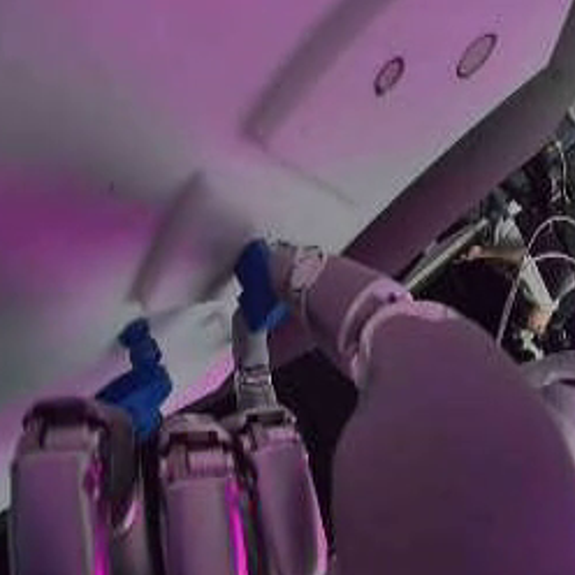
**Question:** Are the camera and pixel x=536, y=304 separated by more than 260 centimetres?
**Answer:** No

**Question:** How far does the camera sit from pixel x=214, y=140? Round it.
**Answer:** 9 centimetres

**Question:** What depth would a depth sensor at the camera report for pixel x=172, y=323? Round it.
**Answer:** 16 centimetres

